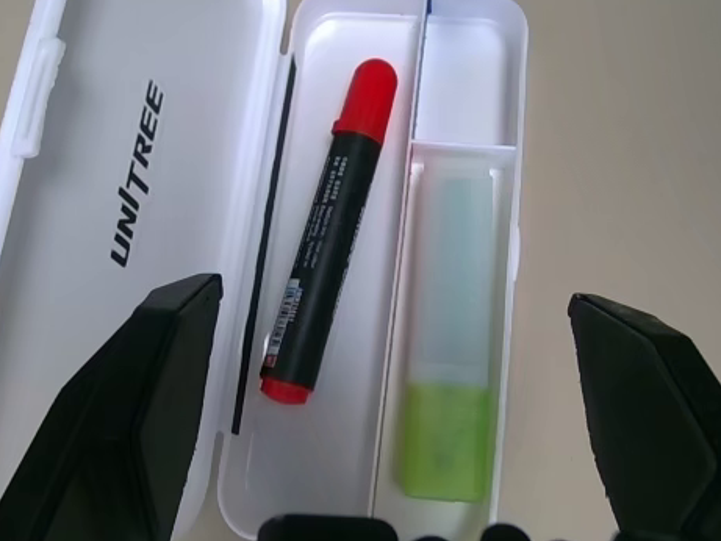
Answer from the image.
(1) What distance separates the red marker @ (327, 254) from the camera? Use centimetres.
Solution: Approx. 20.3 centimetres
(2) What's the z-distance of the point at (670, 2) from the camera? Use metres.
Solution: Approx. 0.230 metres
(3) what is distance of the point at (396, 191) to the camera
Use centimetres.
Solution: Approx. 21.8 centimetres
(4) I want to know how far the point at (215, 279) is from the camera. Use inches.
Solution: Approx. 4.7 inches
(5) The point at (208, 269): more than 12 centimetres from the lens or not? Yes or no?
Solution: Yes
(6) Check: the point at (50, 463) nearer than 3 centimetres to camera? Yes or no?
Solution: No
